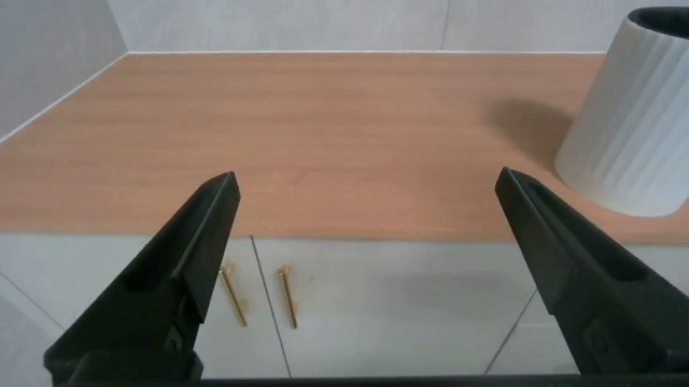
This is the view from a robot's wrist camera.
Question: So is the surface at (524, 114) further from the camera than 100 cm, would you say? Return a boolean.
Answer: false

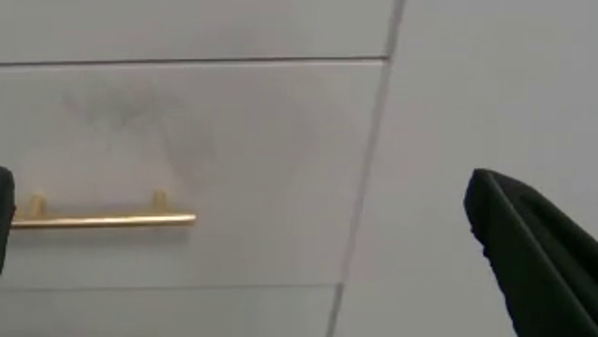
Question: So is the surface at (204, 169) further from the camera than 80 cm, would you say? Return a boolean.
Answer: false

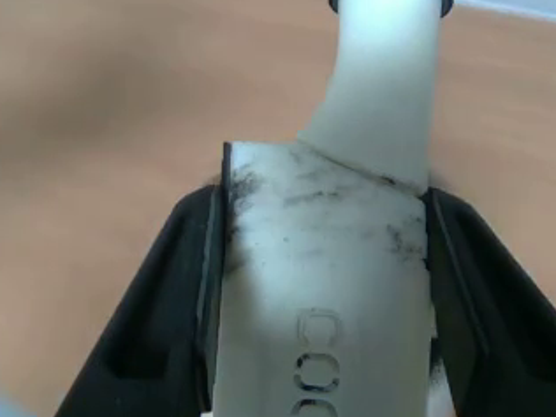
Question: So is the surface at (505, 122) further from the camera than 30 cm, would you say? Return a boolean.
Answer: true

